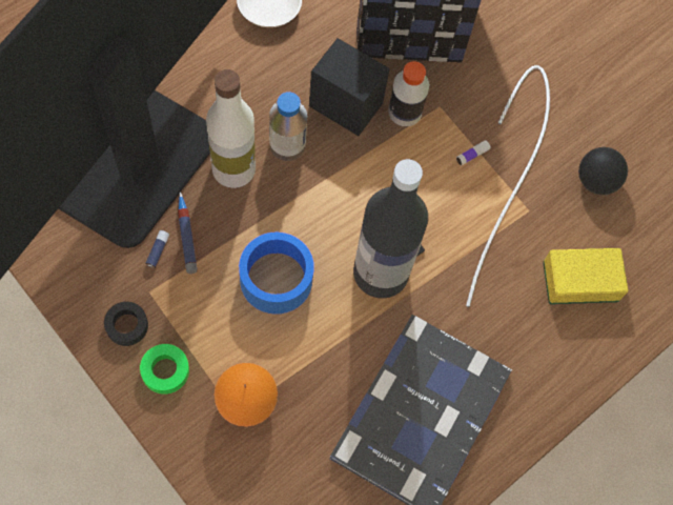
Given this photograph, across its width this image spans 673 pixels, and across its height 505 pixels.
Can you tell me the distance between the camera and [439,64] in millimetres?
1519

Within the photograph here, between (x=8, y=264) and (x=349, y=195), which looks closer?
(x=8, y=264)

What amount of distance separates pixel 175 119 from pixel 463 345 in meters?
0.509

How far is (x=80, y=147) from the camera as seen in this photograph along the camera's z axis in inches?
49.48

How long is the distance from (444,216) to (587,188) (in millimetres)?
202

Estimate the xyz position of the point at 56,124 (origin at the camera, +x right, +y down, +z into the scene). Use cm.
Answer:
(-31.7, -14.4, 116.9)

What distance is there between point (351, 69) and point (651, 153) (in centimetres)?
45.3

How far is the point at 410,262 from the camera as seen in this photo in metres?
1.283

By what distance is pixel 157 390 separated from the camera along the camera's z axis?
1300mm

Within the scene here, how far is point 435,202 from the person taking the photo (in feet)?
4.706

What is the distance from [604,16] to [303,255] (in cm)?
62.1

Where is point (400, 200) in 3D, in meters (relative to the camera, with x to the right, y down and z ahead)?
(0.071, -0.058, 1.146)

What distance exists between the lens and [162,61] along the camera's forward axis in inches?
52.66

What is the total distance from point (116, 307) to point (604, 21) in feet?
2.759

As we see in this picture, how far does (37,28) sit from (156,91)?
0.442 metres

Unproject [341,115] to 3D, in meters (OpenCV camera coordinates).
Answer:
(0.007, -0.192, 1.444)

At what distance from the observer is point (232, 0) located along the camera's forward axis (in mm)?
1541

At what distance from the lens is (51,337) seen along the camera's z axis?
205.1 centimetres

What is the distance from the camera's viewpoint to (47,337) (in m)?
2.051
